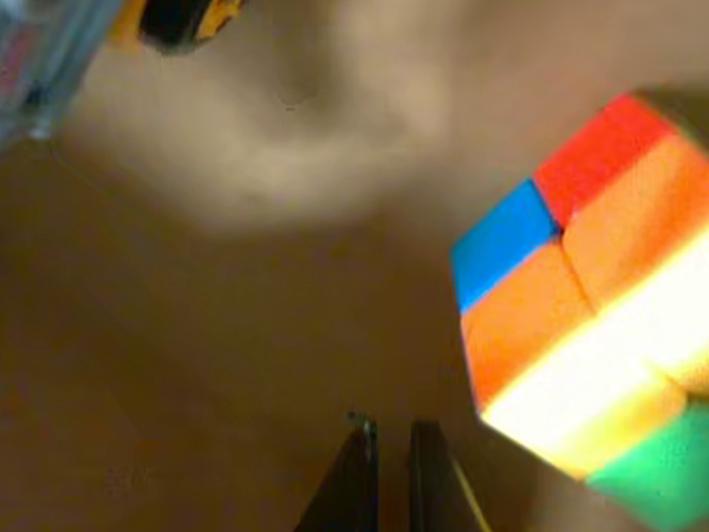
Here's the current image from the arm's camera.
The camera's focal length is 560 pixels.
Prompt: please estimate depth for pixel x=285, y=361
Measure in meters.
Response: About 0.153 m from the camera.

Prompt: What is the true 3D distance from pixel x=221, y=33 to pixel x=676, y=21? Measure in meters.
Response: About 0.088 m.

Prompt: From the camera, how far is pixel x=141, y=89? Measure in meters.
Response: Estimated at 0.116 m.

Prompt: Figure out the depth difference between pixel x=70, y=220 and the closer pixel x=676, y=21
Measure in meters.
Response: The gap is 0.032 m.

Prompt: 0.069 m — is pixel x=221, y=33 closer than that to the camera? Answer yes or no.
Response: no

Prompt: How far is it from pixel x=73, y=120 over to pixel x=344, y=96? Measure in meters.
Response: About 0.058 m.

Prompt: Distance between pixel x=285, y=361 and pixel x=141, y=89 please
Measure in meters.
Response: Around 0.076 m, point to point.

Prompt: Depth of pixel x=73, y=120 from the viewer? Measure in meters.
Response: Roughly 0.121 m.

